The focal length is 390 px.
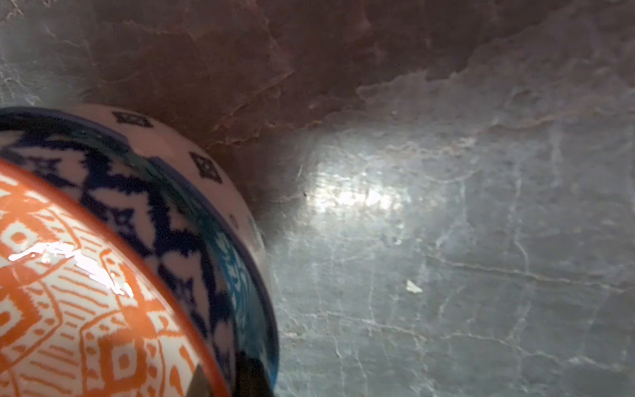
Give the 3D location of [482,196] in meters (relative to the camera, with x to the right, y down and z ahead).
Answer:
(0.050, -0.001, 0.141)

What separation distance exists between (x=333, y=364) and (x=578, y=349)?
0.285 feet

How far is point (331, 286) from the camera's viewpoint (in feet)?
0.541

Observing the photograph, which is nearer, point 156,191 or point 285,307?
point 156,191

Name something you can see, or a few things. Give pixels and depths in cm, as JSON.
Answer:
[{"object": "blue-white patterned bowl", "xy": [151, 183], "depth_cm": 7.9}]

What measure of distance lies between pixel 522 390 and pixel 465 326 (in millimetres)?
34

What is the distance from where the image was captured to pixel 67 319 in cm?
13.2

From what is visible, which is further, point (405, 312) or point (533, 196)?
point (405, 312)

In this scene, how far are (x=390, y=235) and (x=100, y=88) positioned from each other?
119 millimetres

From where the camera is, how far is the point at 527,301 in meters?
0.159

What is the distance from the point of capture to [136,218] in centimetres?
6.9

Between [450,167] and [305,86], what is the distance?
2.04 inches

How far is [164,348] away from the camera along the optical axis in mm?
132

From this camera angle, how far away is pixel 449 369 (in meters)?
0.178

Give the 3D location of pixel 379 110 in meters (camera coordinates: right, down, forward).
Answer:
(0.018, -0.027, 0.130)

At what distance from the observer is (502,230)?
0.480 ft

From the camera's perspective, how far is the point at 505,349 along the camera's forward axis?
17.0cm

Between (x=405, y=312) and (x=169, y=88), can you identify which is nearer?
(x=169, y=88)
